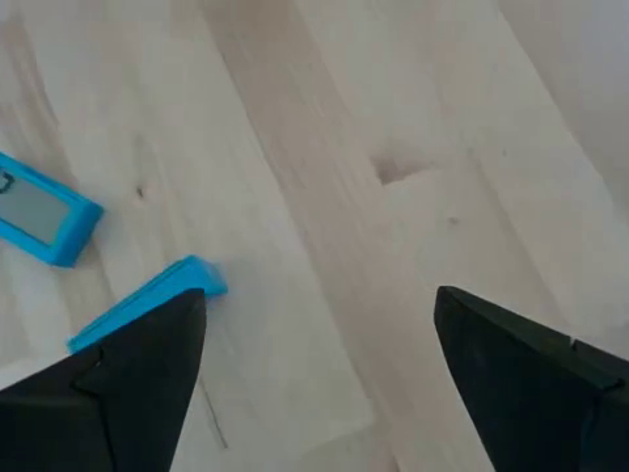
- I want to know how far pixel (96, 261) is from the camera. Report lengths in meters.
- 0.202 m or so.
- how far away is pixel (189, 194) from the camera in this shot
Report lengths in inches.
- Pixel (189, 194) sits about 8.1 in away.
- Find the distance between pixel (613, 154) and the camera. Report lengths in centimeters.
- I'd say 20.9 cm.
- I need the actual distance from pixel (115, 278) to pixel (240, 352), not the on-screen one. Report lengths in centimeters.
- Looks like 7.1 cm.
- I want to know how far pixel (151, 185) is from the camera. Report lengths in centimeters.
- It's 20.8 cm away.
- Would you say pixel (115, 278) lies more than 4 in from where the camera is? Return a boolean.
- True
